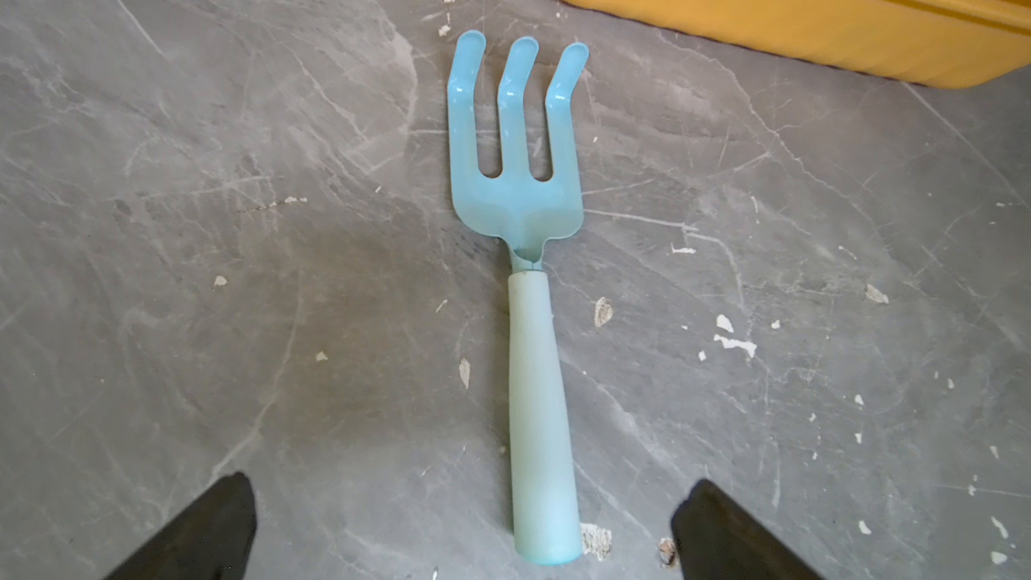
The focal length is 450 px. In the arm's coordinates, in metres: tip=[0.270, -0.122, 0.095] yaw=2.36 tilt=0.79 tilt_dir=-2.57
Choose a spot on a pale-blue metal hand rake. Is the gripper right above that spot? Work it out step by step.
Pale-blue metal hand rake: at (521, 209)
Going straight down, the gripper lands at: (410, 452)
Gap right in the picture ≈ 0.048 m
Gap up in the picture ≈ 0.097 m
Picture right, in the arm's axes = (cos(yaw), sin(yaw)) = (cos(2.36), sin(2.36)) = (-0.710, 0.704)
Picture up, in the arm's axes = (-sin(yaw), cos(yaw)) = (-0.704, -0.710)
Move = gap right * picture right + gap up * picture up = 0.048 * (-0.710, 0.704) + 0.097 * (-0.704, -0.710) = (-0.102, -0.035) m
Goal = tip + move = (0.270, -0.122) + (-0.102, -0.035) = (0.168, -0.157) m
Distance to move = sqrt((-0.102)^2 + (-0.035)^2) = 0.108 m
Lined up (within 0.02 m)? 0.108 >= 0.02, so no
